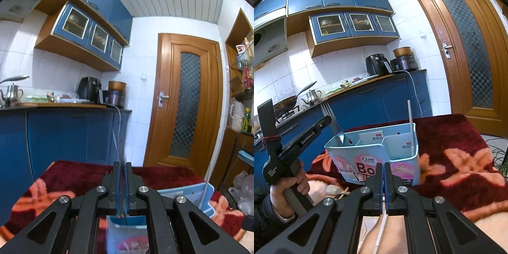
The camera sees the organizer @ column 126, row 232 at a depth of 3.5 inches.
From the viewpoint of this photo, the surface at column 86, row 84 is 41.7 inches away.
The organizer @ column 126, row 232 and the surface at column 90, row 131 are 33.4 inches apart.
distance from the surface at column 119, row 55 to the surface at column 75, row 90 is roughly 28.9 inches
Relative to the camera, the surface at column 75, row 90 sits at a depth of 49.4 inches.
